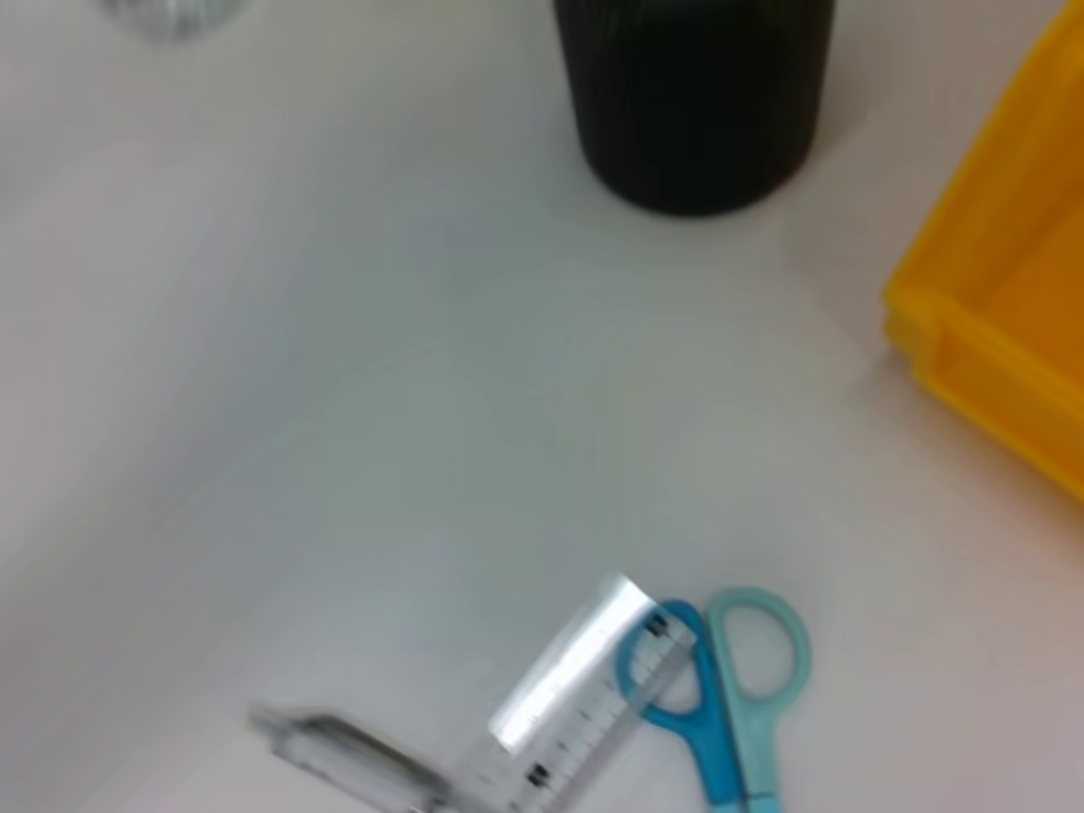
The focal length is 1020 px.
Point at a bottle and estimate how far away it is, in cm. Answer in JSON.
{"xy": [695, 92], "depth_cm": 27.6}
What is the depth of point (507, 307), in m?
0.34
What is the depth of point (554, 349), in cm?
32.8
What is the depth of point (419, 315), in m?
0.34
